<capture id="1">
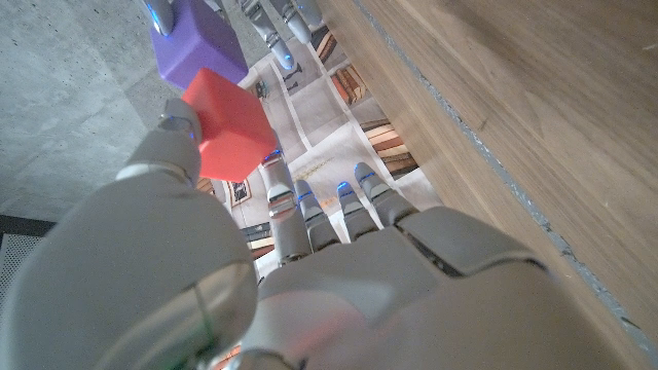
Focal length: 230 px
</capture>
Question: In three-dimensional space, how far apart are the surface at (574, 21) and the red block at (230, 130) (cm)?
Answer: 19.7

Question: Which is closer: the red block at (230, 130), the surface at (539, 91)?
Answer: red block at (230, 130)

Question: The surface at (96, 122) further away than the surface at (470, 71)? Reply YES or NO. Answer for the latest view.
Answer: YES

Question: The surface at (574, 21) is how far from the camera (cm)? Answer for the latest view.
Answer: 13.0

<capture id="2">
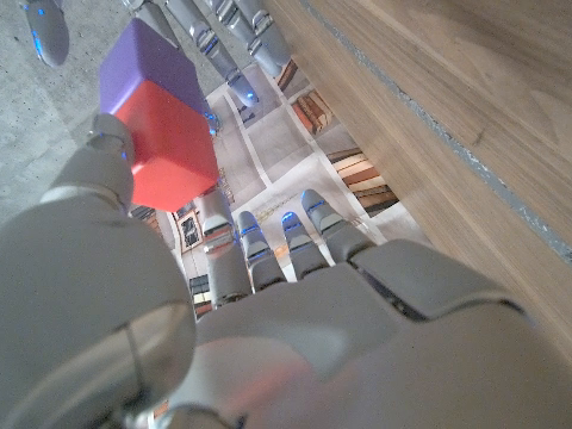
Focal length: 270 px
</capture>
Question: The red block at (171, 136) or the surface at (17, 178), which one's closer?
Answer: red block at (171, 136)

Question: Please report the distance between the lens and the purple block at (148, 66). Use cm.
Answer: 12.4

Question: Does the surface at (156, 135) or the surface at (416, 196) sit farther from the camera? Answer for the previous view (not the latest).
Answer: surface at (416, 196)

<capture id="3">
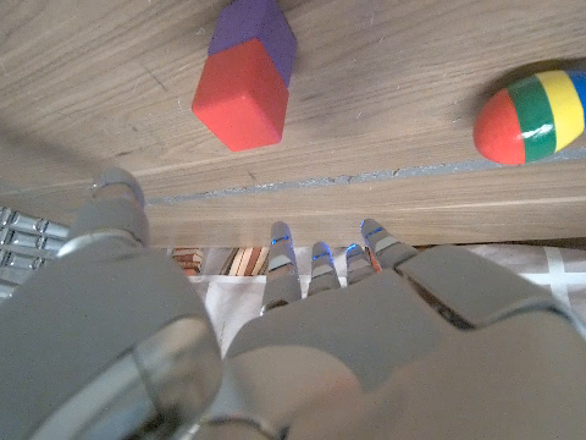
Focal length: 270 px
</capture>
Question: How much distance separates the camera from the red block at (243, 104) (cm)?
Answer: 15.3

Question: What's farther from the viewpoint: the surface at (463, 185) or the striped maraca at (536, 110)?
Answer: surface at (463, 185)

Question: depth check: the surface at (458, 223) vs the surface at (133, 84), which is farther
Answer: surface at (458, 223)

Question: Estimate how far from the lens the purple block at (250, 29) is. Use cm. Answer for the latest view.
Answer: 16.5

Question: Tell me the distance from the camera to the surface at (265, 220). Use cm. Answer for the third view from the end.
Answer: 65.2

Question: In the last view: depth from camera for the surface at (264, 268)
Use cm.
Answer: 68.6

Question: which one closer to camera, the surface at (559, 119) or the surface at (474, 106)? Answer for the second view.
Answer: surface at (559, 119)

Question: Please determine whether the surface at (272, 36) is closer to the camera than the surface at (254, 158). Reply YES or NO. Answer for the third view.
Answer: YES

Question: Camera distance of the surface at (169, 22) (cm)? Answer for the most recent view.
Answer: 21.2

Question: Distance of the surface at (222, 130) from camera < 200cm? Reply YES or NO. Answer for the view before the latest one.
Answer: YES

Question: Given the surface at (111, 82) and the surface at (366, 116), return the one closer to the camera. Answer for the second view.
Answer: surface at (111, 82)

